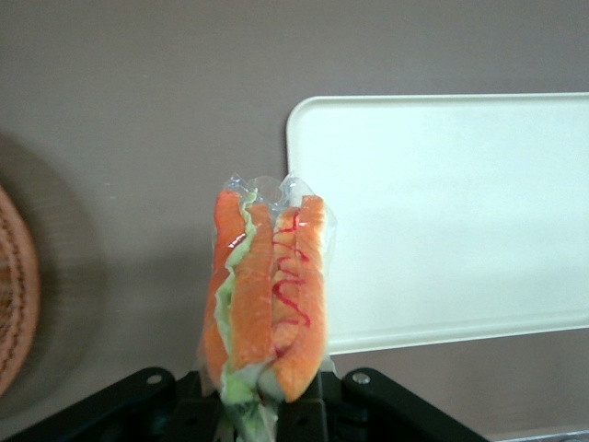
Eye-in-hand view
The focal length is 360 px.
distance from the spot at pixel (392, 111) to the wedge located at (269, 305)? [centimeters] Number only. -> 31.4
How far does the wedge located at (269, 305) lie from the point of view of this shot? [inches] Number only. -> 4.4
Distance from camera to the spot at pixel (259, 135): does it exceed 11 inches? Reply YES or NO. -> YES
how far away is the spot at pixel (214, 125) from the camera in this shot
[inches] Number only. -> 13.9
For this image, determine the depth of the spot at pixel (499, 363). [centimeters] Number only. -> 41.3
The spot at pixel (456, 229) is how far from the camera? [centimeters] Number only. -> 39.1
